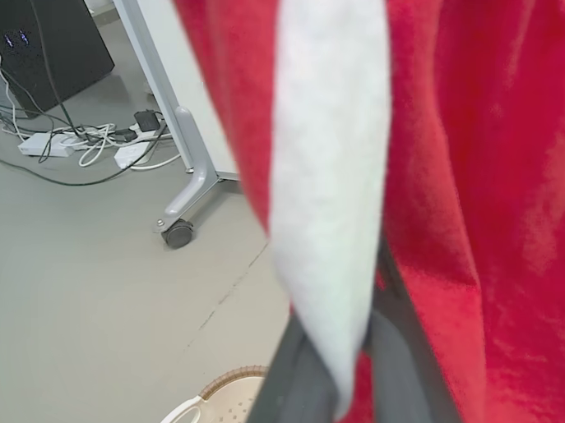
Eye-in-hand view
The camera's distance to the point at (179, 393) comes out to 646 mm.
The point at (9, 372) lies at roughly 768 mm from the camera.
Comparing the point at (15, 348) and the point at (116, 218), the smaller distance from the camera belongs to the point at (15, 348).
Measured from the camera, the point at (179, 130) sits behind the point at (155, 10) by 177 mm.
